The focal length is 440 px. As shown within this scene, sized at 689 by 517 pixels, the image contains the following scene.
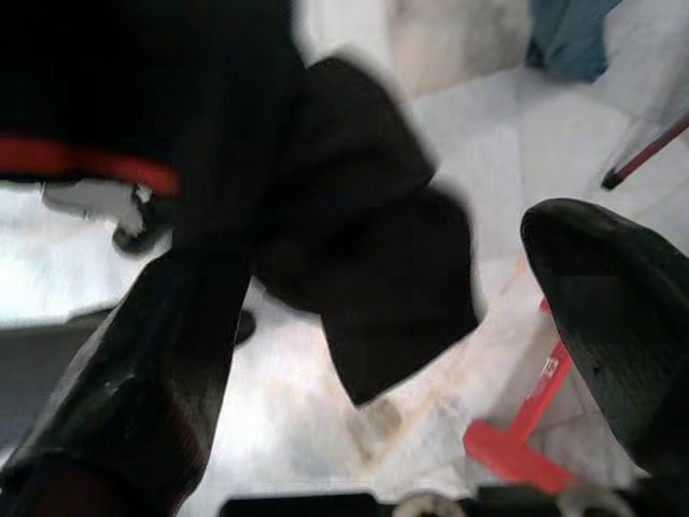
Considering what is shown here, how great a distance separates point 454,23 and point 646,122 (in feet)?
1.285

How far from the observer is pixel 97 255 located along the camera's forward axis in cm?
70.0

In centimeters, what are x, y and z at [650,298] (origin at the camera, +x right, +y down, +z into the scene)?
(4.5, 0.7, 6.4)

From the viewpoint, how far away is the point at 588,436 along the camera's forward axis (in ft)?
2.342

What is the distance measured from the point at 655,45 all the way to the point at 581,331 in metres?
0.990

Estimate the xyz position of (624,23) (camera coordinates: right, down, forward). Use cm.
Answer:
(52.6, -43.0, 81.1)

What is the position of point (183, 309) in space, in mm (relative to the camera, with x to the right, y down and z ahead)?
(-24, 9, 64)

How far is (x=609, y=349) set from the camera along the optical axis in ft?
0.239

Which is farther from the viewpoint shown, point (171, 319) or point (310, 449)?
point (310, 449)

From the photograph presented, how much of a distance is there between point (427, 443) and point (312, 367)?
0.736ft

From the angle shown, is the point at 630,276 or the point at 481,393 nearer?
the point at 630,276

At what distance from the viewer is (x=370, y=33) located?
29.38 inches

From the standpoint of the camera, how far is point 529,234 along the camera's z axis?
10.1 centimetres

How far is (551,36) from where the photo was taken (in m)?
0.563

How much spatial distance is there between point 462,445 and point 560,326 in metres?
0.698

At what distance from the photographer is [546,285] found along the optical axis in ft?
0.313

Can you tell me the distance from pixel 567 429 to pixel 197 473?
79.9cm

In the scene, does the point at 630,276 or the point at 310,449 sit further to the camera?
the point at 310,449

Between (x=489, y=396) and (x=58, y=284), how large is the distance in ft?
2.386

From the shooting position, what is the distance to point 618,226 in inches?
2.98

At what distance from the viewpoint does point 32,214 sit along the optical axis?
2.313 ft
